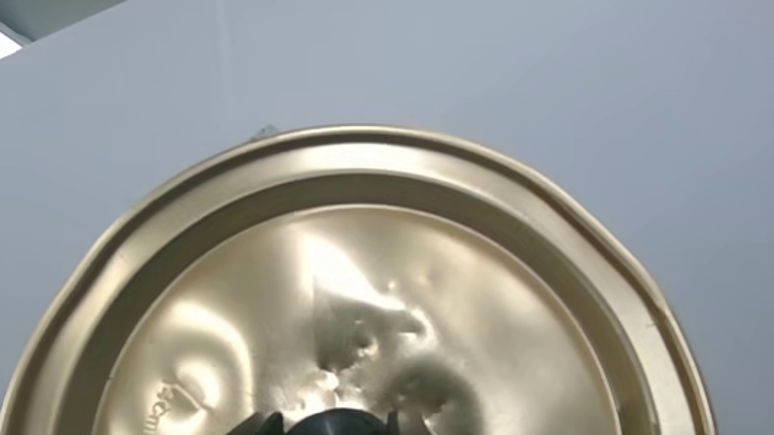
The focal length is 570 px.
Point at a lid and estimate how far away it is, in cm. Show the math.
Location: (373, 268)
Opposite edges: (42, 320), (709, 408)
Apparent size = √((709 - 42)² + (408 - 320)²) = 673 px
True size ≈ 16.4 cm
Distance = focal length · true size / apparent size = 570 · 16.4 / 673 = 13.9 cm
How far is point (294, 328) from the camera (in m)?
0.146
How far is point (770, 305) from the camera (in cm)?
27.9
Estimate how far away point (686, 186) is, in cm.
29.9
